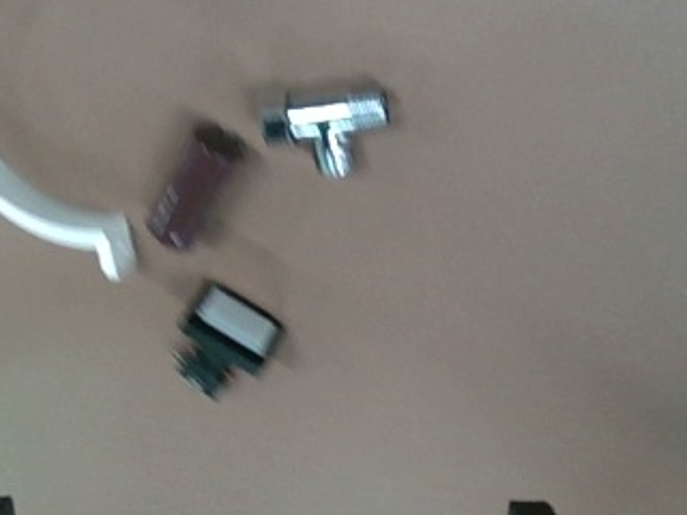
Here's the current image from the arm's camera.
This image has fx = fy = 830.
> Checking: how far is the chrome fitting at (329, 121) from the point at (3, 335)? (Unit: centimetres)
roughly 26.2 cm
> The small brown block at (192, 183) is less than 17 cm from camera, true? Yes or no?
no
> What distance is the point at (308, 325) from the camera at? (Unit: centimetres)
roughly 45.6 cm
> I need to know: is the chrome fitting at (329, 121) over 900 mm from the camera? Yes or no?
no
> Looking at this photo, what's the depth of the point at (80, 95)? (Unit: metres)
roughly 0.420 m
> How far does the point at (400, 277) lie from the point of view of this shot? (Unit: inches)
roughly 17.0 in
